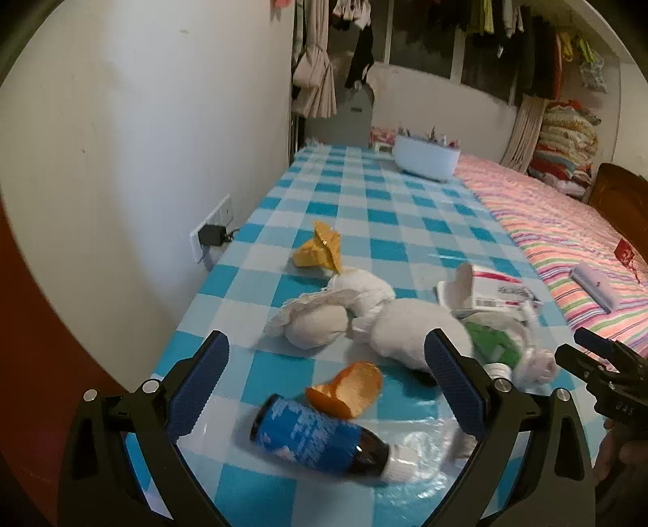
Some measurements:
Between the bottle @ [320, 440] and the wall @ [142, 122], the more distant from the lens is the wall.
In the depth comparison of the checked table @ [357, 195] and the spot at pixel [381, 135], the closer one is the checked table @ [357, 195].
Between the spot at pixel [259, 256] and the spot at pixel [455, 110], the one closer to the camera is the spot at pixel [259, 256].
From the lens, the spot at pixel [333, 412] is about 157 mm away.
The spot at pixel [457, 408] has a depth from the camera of 73 mm.
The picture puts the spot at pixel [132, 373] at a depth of 337 mm.
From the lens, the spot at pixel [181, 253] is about 517 mm away.
